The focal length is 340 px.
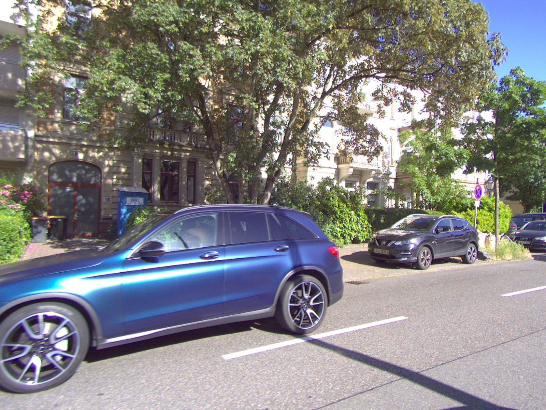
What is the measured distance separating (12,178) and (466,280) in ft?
53.1

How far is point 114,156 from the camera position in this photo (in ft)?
55.6

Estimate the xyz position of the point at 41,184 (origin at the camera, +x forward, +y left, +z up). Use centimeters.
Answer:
(1539, 1079, 91)

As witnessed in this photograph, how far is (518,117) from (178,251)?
12748mm

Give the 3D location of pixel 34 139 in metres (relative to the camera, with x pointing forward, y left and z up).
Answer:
(15.27, 11.05, 2.89)

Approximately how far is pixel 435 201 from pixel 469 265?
13093 mm

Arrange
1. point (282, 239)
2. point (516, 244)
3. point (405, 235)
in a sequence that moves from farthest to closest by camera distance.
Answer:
point (516, 244) → point (405, 235) → point (282, 239)

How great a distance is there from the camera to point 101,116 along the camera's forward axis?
10189 mm

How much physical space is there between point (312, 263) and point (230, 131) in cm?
1100

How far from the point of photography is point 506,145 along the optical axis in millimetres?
12363

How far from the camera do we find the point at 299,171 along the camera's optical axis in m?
22.6

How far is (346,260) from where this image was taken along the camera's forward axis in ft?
16.2

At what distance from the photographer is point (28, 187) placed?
13134 mm

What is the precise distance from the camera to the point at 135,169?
646 inches

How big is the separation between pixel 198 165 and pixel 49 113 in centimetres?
726

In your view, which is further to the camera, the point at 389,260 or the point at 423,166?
the point at 423,166

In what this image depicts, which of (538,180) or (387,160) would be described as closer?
(387,160)

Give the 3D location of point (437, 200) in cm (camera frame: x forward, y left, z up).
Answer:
(2202, -1065, 27)

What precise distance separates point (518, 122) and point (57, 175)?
19326 mm

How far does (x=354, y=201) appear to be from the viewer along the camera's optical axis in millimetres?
15565

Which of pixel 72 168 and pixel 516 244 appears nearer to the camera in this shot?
pixel 516 244

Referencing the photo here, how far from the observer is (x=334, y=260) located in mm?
4572

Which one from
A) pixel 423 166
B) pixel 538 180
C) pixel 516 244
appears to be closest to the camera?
pixel 516 244
